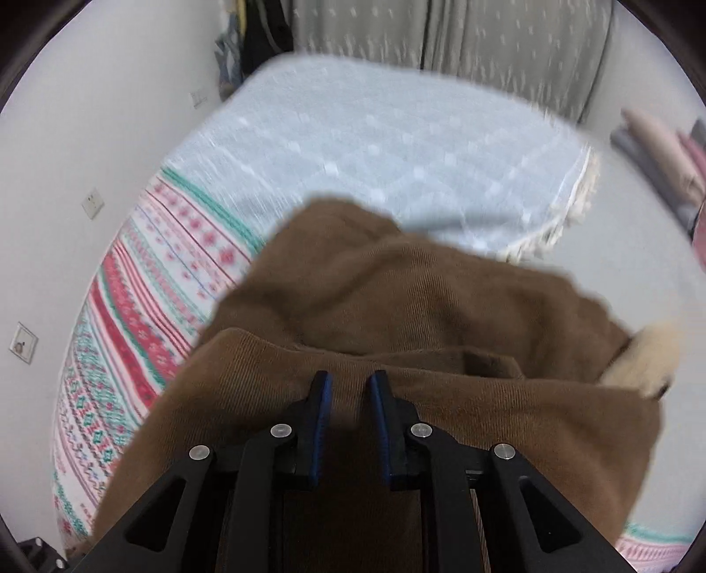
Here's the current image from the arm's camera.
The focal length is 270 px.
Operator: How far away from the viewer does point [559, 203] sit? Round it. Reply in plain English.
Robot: The distance between the camera and point [559, 203] comes out to 27 centimetres.
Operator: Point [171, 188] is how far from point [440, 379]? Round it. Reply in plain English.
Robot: The vector from point [440, 379] to point [171, 188] has a length of 31 centimetres.
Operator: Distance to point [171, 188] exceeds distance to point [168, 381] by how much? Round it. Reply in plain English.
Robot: Point [171, 188] is farther from the camera than point [168, 381] by 7 centimetres.
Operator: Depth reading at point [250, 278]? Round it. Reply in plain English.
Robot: The picture puts point [250, 278] at a depth of 13 centimetres.
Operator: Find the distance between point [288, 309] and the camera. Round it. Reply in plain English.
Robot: In camera coordinates, point [288, 309] has a depth of 13 centimetres.
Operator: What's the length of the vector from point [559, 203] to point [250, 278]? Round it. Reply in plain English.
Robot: Taking depth into account, point [559, 203] and point [250, 278] are 38 centimetres apart.
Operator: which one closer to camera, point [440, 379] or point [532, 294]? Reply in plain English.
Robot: Of point [440, 379] and point [532, 294], the shallower in depth is point [440, 379].
